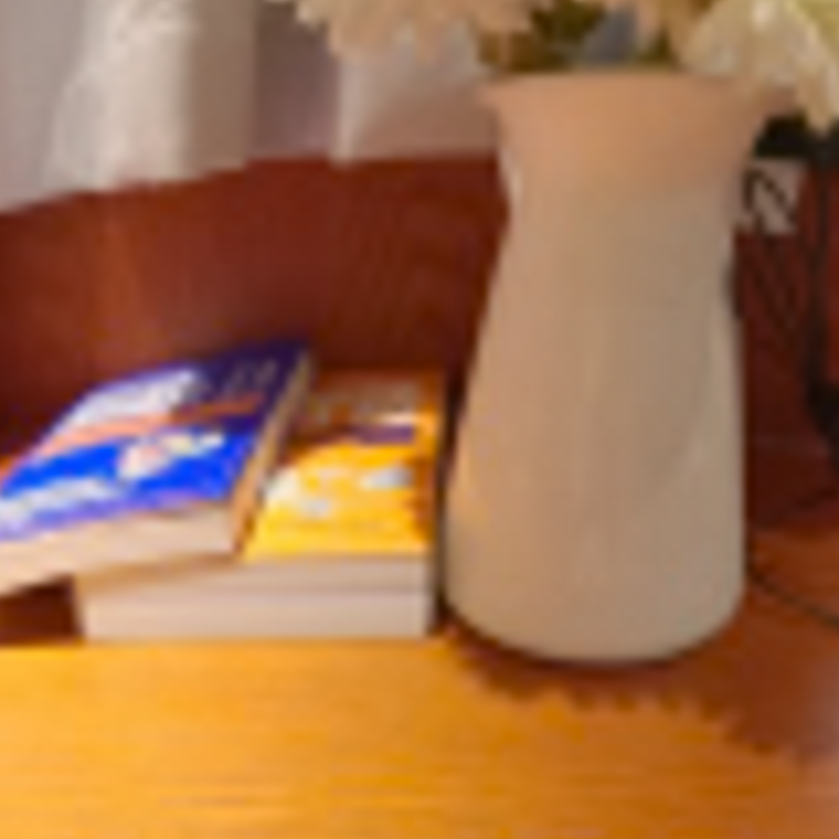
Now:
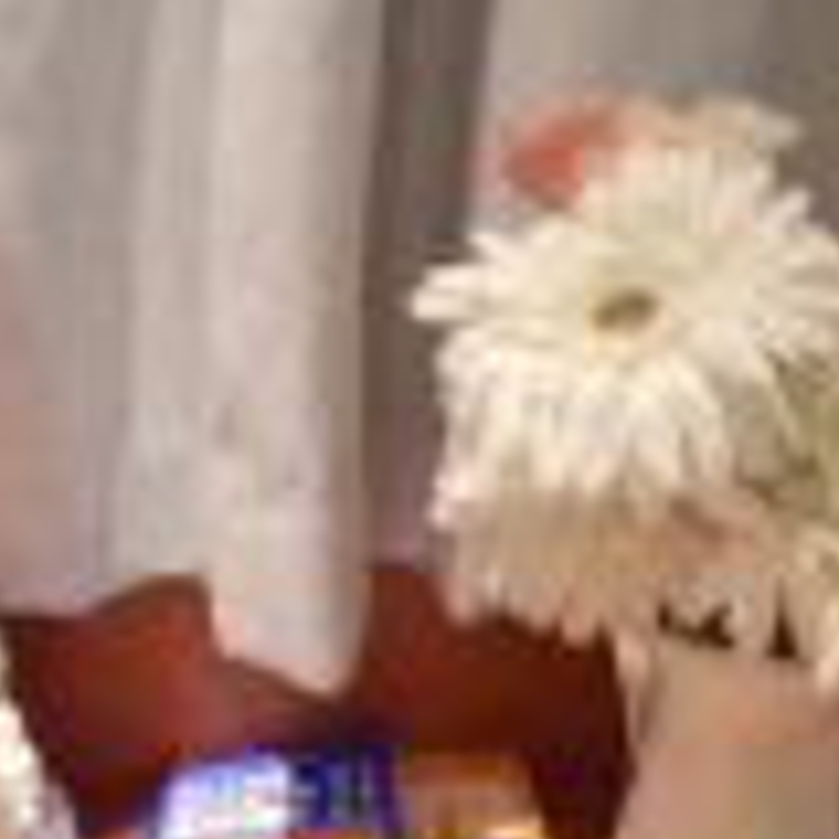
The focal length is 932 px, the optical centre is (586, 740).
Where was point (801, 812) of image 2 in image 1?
[665, 291]
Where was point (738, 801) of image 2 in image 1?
[585, 267]
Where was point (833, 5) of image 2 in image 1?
out of view
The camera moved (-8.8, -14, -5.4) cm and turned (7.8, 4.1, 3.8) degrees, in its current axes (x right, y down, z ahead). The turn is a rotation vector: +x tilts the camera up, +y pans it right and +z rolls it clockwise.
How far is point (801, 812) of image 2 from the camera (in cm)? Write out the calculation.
In image 1: (665, 291)
Lens distortion: too large to triangulate
Depth by eye ~ 35.9 cm
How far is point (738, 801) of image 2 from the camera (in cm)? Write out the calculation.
In image 1: (585, 267)
Lens distortion: too large to triangulate
Depth by eye ~ 35.2 cm
